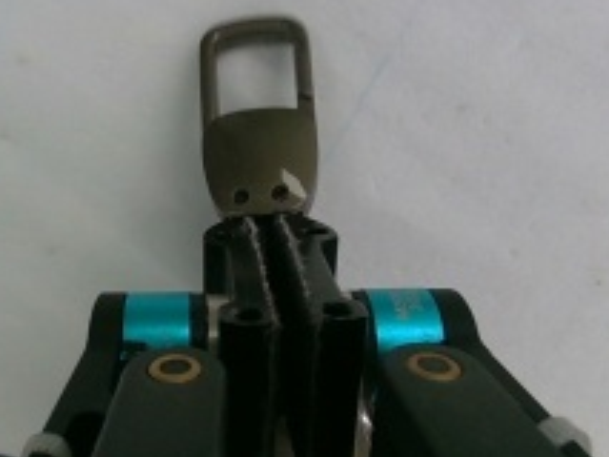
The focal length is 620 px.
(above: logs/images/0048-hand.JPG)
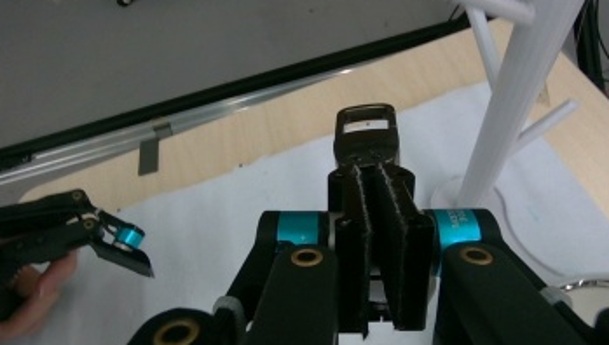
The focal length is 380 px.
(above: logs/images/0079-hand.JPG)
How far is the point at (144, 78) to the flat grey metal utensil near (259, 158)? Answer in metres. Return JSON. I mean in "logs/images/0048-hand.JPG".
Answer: {"estimate_m": 0.04}
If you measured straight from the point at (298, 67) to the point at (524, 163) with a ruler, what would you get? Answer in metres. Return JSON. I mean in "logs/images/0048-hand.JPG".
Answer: {"estimate_m": 0.05}
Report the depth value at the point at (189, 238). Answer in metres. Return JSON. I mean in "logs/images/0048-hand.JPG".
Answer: {"estimate_m": 0.13}
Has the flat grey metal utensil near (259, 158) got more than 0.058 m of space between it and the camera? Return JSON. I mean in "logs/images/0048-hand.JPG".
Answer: {"estimate": true}
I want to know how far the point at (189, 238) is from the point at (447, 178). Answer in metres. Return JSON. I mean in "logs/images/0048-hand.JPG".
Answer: {"estimate_m": 0.05}
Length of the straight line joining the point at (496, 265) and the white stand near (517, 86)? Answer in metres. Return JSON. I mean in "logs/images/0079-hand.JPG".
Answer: {"estimate_m": 0.12}
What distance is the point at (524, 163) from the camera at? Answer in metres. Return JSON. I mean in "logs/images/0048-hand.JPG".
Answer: {"estimate_m": 0.14}
